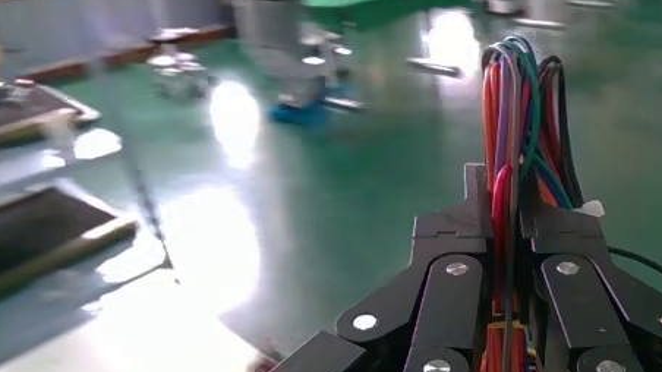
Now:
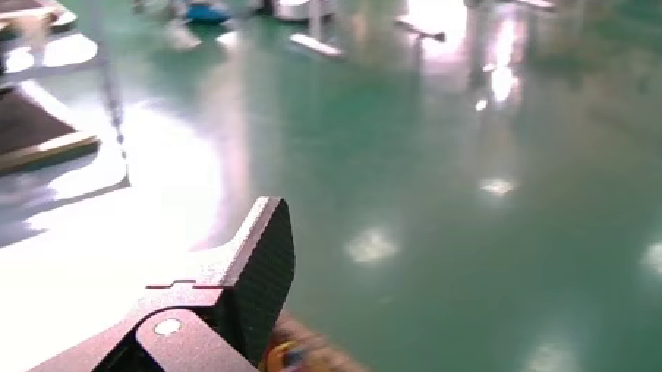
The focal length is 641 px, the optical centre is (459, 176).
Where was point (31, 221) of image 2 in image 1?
[83, 309]
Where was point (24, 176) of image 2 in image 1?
[68, 270]
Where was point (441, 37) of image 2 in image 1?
[456, 72]
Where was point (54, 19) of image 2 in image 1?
[78, 117]
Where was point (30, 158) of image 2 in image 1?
[71, 253]
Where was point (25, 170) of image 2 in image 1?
[68, 264]
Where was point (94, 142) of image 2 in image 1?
[131, 228]
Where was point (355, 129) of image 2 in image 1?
[384, 176]
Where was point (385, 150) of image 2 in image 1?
[416, 191]
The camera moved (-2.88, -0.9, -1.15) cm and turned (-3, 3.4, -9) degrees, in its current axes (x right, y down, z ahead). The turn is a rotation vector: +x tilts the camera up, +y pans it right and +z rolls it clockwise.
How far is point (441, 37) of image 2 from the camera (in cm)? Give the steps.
In image 1: (456, 72)
Lens distortion: small
Corrected for the turn = (456, 72) rotated by (3, -3.4, 9) degrees = (437, 35)
Disparity in x = 437 - 441 = -4 px, too small to triangulate
Estimated depth: about 432.7 cm
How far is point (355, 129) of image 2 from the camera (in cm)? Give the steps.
In image 1: (384, 176)
Lens distortion: small
Corrected for the turn = (384, 176) rotated by (3, -3.4, 9) degrees = (349, 128)
Disparity in x = 349 - 355 = -6 px, too small to triangulate
Estimated depth: about 302.2 cm
